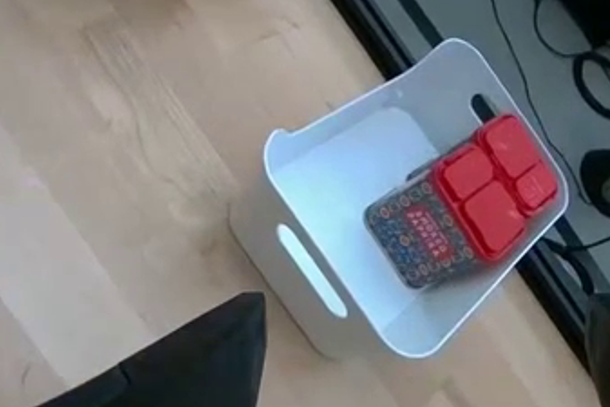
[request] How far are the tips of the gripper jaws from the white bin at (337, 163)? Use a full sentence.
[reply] From the end effector fingertips to the white bin it is 30.0 cm.
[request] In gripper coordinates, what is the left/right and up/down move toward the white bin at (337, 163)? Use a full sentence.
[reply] In the end effector's frame, pointing the fingers straight at the white bin at (337, 163) calls for a shift of 3.5 cm to the left and 5.4 cm down.
